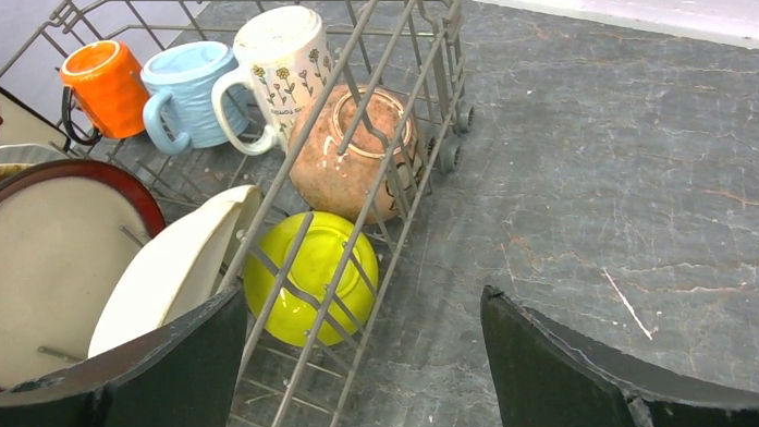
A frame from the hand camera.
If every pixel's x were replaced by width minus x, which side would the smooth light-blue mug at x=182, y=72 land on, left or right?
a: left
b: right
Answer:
b
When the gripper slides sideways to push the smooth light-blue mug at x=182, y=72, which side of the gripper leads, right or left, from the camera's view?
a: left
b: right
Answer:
a
